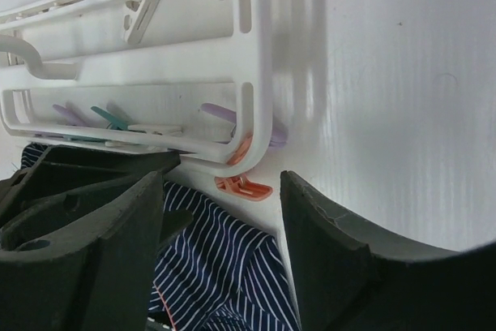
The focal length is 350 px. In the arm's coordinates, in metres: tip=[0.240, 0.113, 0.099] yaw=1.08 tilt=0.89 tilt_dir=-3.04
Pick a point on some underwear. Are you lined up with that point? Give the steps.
Underwear: pixel (223, 266)
Spot straight below the gripper: (305, 141)
Error right in the image: about -0.053 m
Error up in the image: about -0.098 m
Image right, in the arm's axes = (cos(yaw), sin(yaw)) = (cos(1.08), sin(1.08)) = (0.471, 0.882)
Image up, in the arm's axes = (-sin(yaw), cos(yaw)) = (-0.882, 0.471)
Move = error right * image right + error up * image up = -0.053 * (0.471, 0.882) + (-0.098) * (-0.882, 0.471) = (0.061, -0.093) m
Goal = tip + move = (0.240, 0.113) + (0.061, -0.093) = (0.301, 0.020) m
Length of the move = sqrt(0.061^2 + (-0.093)^2) = 0.111 m
Lined up (within 0.02 m)? 0.111 >= 0.02, so no
